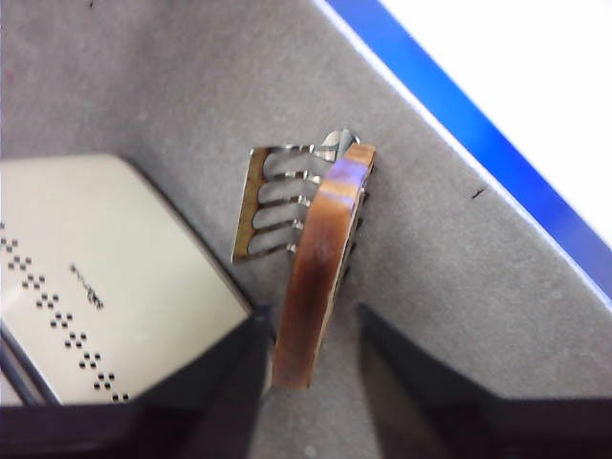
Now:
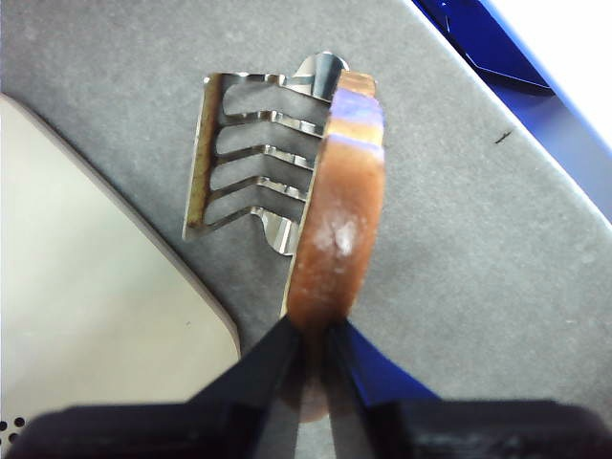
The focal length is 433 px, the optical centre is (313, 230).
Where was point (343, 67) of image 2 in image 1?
[355, 140]
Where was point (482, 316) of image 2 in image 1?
[472, 342]
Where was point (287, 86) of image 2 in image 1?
[315, 153]
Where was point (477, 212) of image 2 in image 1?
[462, 253]
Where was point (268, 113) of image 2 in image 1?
[301, 173]
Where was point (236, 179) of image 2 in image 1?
[275, 221]
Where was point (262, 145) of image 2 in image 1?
[296, 197]
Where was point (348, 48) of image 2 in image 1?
[359, 126]
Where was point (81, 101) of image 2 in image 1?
[173, 163]
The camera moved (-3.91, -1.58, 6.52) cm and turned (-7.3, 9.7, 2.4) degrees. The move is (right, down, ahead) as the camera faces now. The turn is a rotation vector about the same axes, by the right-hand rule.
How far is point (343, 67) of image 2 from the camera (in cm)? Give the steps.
Same point in image 1: (355, 140)
Lens distortion: small
Without the rotation = (355, 140) rotated by (7.3, -9.7, -2.4) degrees = (276, 80)
Disparity in x = 276 − 343 = -67 px
Pixels from centre = 276 − 313 = -37 px
Depth = (focal length × move right − pixels from centre × move ahead) / disparity = (433 × (-3.91) − (-37) × 6.52) / (-67) = (-1693.03 − (-241.24)) / (-67) = -1451.79 / (-67) = 21.7 cm
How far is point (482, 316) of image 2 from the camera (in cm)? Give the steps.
Same point in image 1: (472, 342)
Lens distortion: small
Without the rotation = (472, 342) rotated by (7.3, -9.7, -2.4) degrees = (393, 276)
Disparity in x = 393 − 482 = -89 px
Pixels from centre = 393 − 313 = 80 px
Depth = (focal length × move right − pixels from centre × move ahead) / disparity = (433 × (-3.91) − 80 × 6.52) / (-89) = (-1693.03 − 521.6) / (-89) = -2214.63 / (-89) = 24.9 cm
